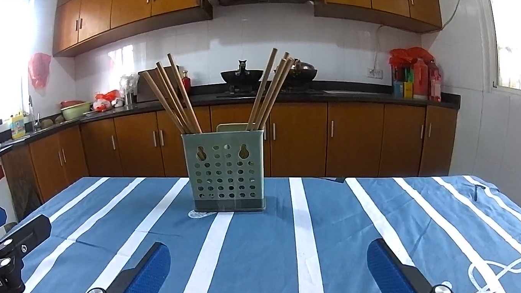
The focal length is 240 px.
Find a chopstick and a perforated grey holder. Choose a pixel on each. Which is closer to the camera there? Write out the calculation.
Chopstick: at (255, 108), depth ~ 33.7 cm
Perforated grey holder: at (226, 160), depth ~ 38.1 cm
Depths: 33.7 < 38.1
Answer: chopstick
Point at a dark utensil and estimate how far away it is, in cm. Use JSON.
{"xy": [245, 76], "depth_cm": 154.5}
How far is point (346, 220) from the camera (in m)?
0.379
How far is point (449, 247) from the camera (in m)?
0.278
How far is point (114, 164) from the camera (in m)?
1.568
